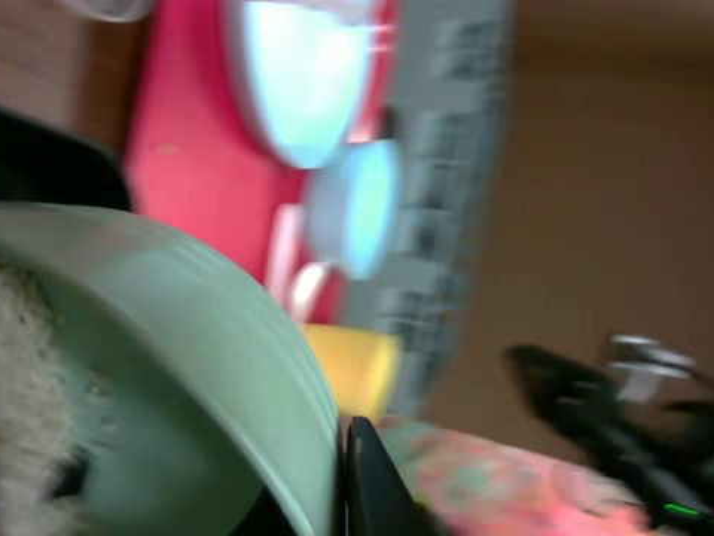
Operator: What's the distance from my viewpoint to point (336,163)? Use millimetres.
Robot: Roughly 370mm
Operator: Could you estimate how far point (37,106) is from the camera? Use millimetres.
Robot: Roughly 162mm
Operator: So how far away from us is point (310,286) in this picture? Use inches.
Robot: Roughly 16.1in
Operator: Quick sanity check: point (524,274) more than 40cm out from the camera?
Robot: Yes
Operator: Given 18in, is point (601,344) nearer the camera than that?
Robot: No
